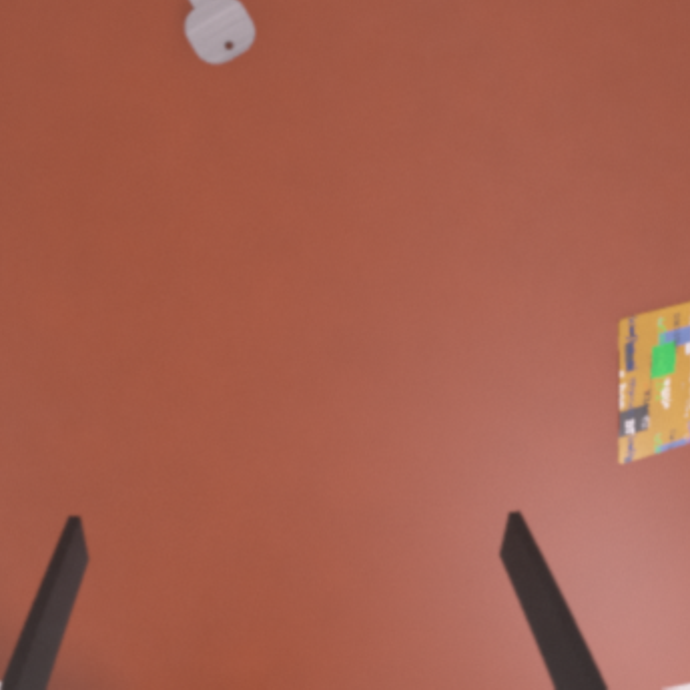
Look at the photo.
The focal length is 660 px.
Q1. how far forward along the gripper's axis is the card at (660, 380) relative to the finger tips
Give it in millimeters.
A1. 149mm

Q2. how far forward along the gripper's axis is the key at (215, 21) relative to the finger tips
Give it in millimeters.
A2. 149mm

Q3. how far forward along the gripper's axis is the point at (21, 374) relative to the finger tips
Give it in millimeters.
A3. 149mm

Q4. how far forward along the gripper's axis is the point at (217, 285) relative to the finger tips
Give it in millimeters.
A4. 150mm

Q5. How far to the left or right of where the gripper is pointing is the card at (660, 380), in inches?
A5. 7.8in right

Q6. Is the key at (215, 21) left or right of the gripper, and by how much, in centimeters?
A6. 2.8cm left

